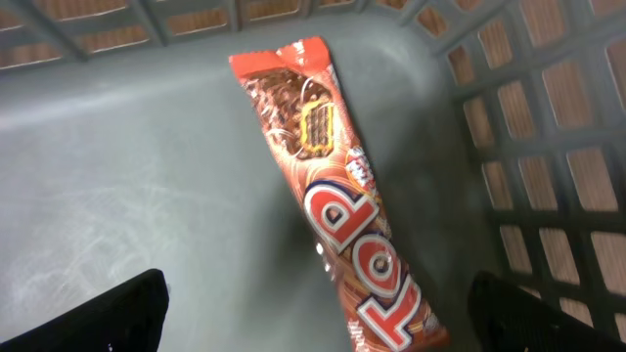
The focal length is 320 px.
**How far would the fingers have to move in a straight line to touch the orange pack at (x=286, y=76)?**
0.11 metres

